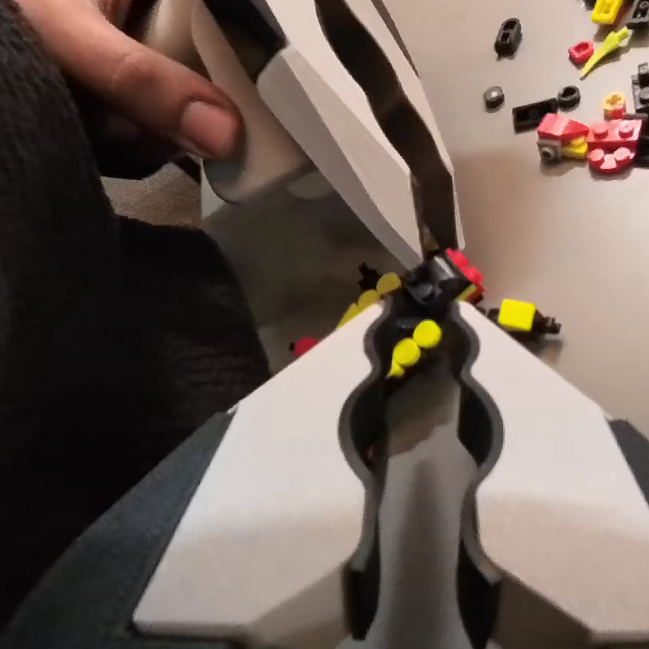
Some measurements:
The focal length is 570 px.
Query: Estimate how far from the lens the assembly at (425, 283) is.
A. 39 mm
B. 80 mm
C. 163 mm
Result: C
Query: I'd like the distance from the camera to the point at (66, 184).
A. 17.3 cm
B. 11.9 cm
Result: A
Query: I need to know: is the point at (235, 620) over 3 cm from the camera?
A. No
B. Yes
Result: B
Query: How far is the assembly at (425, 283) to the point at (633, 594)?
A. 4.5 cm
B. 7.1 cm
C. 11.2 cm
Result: C
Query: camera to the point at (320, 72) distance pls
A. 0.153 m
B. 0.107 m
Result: A
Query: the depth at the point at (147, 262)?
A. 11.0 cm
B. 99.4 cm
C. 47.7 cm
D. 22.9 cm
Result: D
